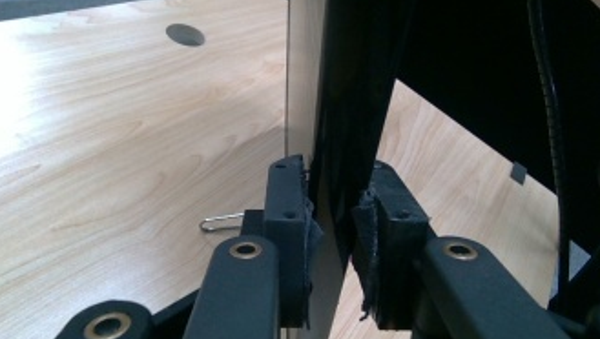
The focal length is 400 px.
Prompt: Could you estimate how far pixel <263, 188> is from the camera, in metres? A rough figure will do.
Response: 0.37 m.

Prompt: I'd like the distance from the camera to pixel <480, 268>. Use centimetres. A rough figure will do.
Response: 7 cm.

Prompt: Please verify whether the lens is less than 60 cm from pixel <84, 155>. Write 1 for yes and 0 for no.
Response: 1

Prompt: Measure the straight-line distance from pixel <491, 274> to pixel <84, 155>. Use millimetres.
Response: 334 mm.

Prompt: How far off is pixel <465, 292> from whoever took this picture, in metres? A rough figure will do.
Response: 0.06 m.

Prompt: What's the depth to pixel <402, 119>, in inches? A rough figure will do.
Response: 22 in.

